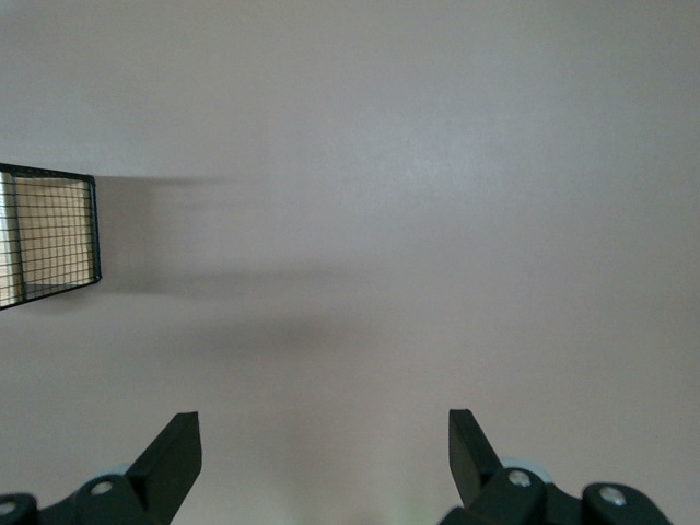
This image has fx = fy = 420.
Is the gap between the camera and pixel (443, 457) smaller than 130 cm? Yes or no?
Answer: yes
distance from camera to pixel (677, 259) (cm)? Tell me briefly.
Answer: In camera coordinates, pixel (677, 259) has a depth of 60.7 cm.
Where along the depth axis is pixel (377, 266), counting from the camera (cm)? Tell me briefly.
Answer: From where the picture was taken, pixel (377, 266) is about 62.0 cm away.
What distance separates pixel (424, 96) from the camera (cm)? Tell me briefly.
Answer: The range from the camera to pixel (424, 96) is 58.6 cm.
